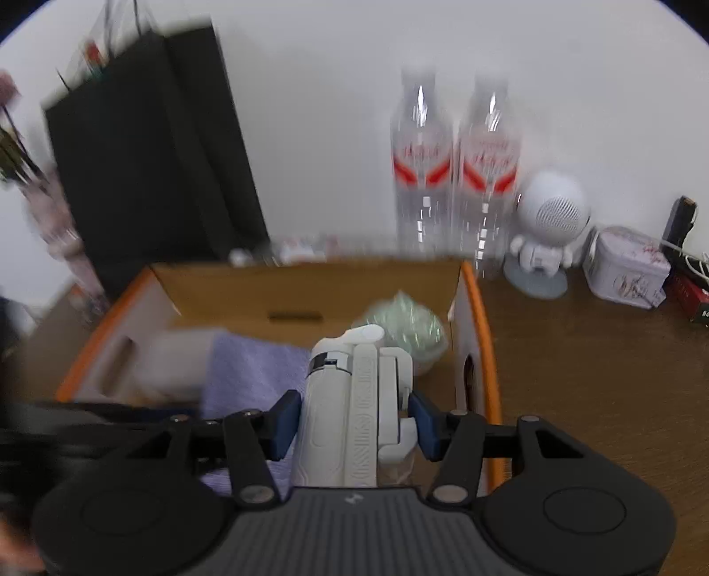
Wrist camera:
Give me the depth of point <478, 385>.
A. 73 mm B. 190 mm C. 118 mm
B. 190 mm
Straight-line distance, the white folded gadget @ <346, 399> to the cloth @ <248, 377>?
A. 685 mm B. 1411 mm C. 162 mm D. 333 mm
C. 162 mm
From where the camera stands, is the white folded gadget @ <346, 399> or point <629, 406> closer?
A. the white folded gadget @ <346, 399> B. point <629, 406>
A. the white folded gadget @ <346, 399>
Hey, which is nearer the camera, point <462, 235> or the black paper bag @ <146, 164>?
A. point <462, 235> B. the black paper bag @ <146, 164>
B. the black paper bag @ <146, 164>
